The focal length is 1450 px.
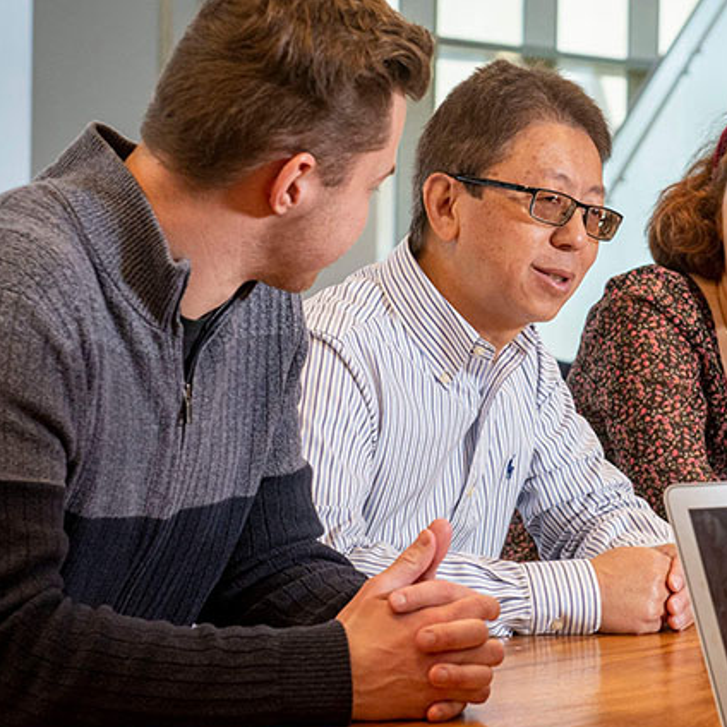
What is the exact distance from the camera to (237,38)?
1.27 meters

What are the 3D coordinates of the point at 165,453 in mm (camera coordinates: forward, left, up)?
(1303, 177, -81)

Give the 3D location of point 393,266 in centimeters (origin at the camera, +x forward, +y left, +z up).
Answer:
(210, -4, 14)

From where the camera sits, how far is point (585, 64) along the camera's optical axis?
4.65 metres

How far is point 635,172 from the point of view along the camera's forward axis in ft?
15.6

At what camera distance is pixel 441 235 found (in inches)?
83.4

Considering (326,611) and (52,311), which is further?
(326,611)

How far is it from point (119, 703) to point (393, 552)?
0.77 m

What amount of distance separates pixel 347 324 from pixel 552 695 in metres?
0.82

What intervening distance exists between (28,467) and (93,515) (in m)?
0.17

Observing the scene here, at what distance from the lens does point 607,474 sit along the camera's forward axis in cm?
214

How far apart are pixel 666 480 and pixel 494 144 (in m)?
0.59

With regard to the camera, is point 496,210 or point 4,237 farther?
point 496,210

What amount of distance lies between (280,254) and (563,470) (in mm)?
905

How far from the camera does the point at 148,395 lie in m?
1.26

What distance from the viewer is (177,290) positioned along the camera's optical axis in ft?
4.09

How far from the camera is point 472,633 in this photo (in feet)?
3.74

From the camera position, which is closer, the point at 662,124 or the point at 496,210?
the point at 496,210

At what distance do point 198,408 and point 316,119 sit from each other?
0.94 feet

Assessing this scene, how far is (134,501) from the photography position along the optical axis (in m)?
1.27

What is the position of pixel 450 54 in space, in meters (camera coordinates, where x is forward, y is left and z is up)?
(4.45, -0.27, 0.95)

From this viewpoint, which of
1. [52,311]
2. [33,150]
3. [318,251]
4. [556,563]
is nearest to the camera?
[52,311]

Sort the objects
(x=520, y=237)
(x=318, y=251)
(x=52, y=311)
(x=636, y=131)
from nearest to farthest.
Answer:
1. (x=52, y=311)
2. (x=318, y=251)
3. (x=520, y=237)
4. (x=636, y=131)
